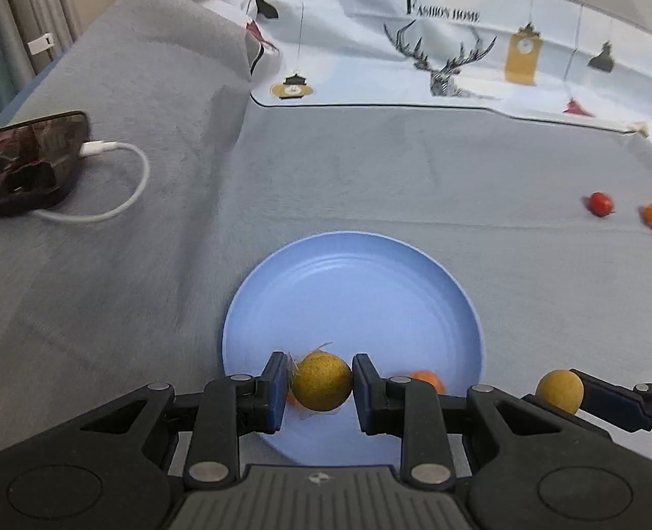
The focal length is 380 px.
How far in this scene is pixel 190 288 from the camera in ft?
0.938

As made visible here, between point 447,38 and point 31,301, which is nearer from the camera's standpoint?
point 31,301

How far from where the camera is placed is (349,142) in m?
0.443

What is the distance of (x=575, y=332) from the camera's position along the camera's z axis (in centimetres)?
30.9

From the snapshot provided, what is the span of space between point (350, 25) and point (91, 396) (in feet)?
1.890

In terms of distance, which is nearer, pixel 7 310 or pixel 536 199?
pixel 7 310

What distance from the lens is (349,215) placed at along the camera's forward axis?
0.377 metres

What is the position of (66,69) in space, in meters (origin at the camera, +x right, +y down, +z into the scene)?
(-0.211, -0.161, 0.225)

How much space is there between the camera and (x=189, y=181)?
11.28 inches

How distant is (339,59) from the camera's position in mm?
537

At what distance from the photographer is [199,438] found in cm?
7.0

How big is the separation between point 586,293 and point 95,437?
425 millimetres

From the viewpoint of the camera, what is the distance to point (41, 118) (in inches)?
7.39

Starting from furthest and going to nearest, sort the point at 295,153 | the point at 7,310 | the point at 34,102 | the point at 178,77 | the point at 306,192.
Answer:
the point at 295,153 → the point at 306,192 → the point at 178,77 → the point at 34,102 → the point at 7,310

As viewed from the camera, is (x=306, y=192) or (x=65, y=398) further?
(x=306, y=192)

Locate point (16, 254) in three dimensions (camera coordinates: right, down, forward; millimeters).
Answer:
(-165, -6, 152)

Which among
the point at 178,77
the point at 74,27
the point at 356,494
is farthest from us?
the point at 74,27

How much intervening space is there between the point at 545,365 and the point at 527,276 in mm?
95

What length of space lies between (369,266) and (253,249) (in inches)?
4.13

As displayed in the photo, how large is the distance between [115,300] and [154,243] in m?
0.055

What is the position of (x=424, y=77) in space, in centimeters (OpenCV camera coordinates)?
(15.7, -29.9, 53.8)

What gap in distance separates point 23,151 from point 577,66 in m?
0.778

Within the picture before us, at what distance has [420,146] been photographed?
445 mm
